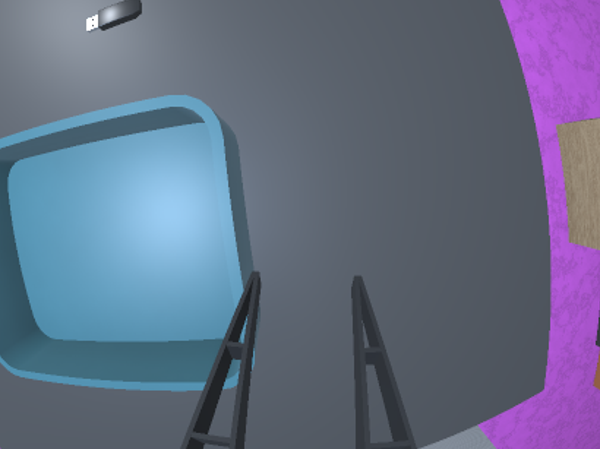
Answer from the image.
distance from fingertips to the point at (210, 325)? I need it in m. 0.153 m.
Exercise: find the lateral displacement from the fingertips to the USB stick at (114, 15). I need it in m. Left by 0.157 m.
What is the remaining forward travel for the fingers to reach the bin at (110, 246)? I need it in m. 0.070 m.
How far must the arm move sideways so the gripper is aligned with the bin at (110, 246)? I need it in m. Left by 0.155 m.
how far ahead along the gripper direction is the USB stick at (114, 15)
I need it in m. 0.177 m.
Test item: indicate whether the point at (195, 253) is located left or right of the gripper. Left.
